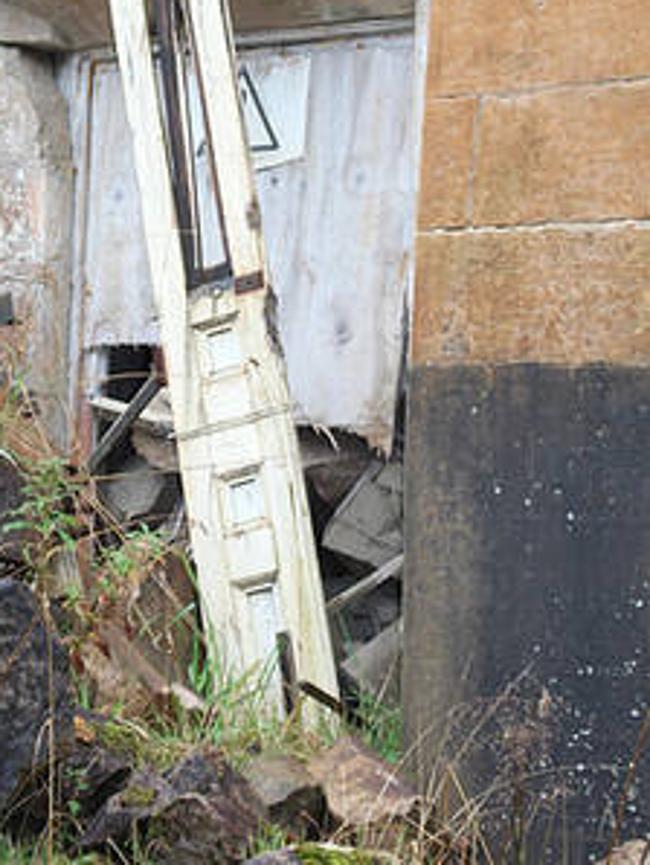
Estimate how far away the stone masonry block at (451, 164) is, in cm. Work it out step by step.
Edges: (451, 98), (444, 228)
True span ≈ 37.6 cm
Span in the image = √((451 − 444)² + (228 − 98)²) = 130 px
Focal length ≈ 1500 px
Distance = focal length × true span / span in the image = 1500 × 37.6 / 130 = 433.8 cm
